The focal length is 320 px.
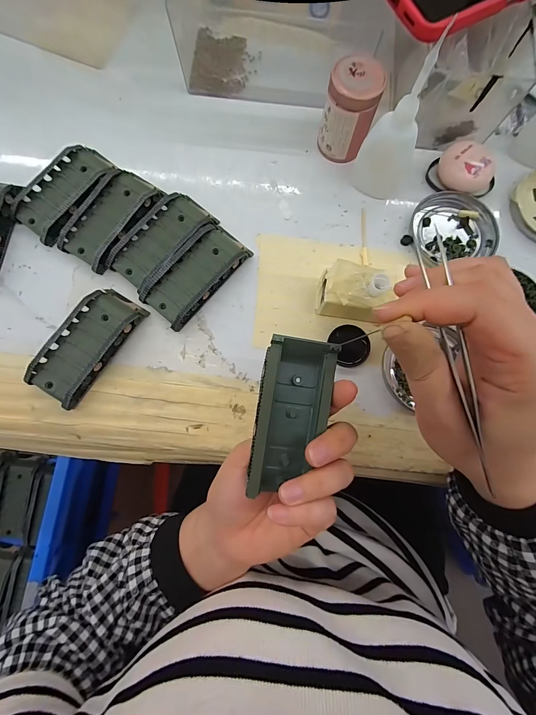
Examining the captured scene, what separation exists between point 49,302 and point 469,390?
0.32 metres

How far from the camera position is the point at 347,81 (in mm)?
251

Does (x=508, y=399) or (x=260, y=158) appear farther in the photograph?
(x=260, y=158)

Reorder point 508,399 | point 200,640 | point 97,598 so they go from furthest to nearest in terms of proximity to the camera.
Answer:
point 97,598, point 200,640, point 508,399

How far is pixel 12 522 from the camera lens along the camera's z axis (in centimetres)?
39.4

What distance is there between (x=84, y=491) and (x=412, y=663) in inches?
15.63

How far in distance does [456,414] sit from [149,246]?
0.26 m

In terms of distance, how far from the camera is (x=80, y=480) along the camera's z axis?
16.08 inches

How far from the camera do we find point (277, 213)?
298 mm

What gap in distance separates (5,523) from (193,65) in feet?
1.86

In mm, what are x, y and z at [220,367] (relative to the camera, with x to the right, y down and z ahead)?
(-41, 8, 270)

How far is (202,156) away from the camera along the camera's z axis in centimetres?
31.1

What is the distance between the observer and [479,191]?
11.94 inches

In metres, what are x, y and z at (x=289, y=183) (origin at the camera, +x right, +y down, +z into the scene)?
(0.021, -0.168, 0.306)

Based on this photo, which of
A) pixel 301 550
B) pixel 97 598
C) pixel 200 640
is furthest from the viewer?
pixel 301 550

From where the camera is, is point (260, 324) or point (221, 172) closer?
point (260, 324)

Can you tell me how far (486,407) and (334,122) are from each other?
0.27 meters

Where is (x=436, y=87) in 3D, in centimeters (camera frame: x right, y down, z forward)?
(13.9, -22.3, 26.1)

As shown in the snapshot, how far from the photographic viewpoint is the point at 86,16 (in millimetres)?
292

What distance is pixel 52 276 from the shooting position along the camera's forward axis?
28.3 cm

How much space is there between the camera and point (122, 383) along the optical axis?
0.846 feet

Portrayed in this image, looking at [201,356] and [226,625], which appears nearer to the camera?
[226,625]

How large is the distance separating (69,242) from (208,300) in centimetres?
13.0
